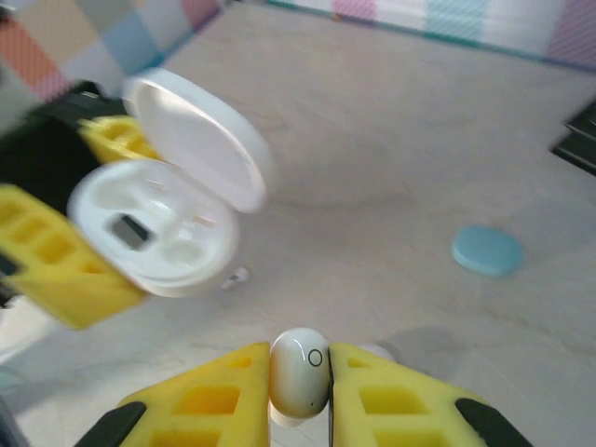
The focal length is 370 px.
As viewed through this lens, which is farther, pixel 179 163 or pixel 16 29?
pixel 16 29

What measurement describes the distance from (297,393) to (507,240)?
1.075 ft

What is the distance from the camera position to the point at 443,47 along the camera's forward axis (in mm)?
535

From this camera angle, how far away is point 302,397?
0.08 m

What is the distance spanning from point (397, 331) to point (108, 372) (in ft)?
0.98

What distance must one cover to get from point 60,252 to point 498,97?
51.3 centimetres

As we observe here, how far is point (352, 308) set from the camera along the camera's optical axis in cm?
36.3

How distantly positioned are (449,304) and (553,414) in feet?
0.37

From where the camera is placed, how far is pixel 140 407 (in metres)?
0.06

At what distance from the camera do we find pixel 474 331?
0.33m

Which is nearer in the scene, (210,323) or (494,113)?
(210,323)

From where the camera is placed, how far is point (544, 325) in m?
0.32

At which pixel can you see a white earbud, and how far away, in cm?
(300,371), 8.3 cm

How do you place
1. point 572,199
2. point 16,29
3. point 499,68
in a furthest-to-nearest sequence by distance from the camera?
point 16,29, point 499,68, point 572,199

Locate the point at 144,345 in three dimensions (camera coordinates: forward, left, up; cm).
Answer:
(39.0, 15.9, -13.0)

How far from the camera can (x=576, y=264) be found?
0.34 m

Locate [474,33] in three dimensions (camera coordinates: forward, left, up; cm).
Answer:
(53.1, -26.5, 28.1)

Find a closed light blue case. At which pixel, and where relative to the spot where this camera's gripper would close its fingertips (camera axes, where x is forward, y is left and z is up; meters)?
(486, 250), offset (0.247, -0.179, 0.012)

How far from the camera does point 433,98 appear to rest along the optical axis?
0.49 metres
